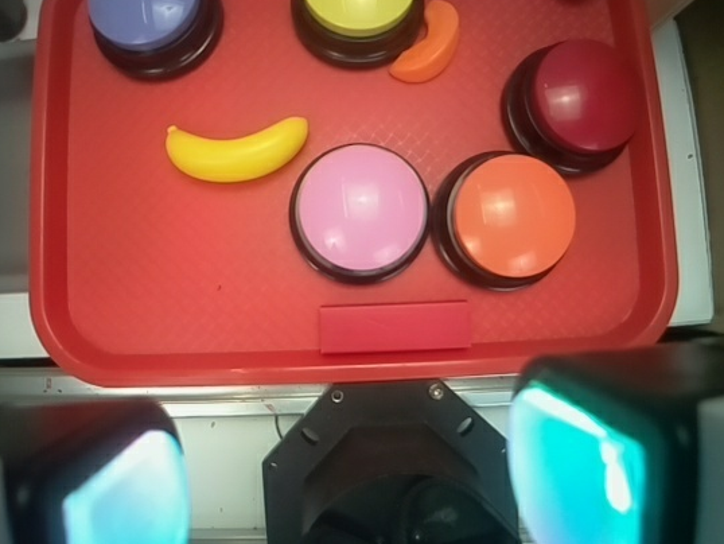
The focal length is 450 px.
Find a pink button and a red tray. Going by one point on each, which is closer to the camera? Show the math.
Pink button: pixel (359, 210), depth ≈ 25.0 cm
Red tray: pixel (148, 302), depth ≈ 27.7 cm
Compare the depths: 25.0 < 27.7
Closer: pink button
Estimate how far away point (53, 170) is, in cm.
27.0
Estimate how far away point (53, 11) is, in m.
0.272
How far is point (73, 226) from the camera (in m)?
0.278
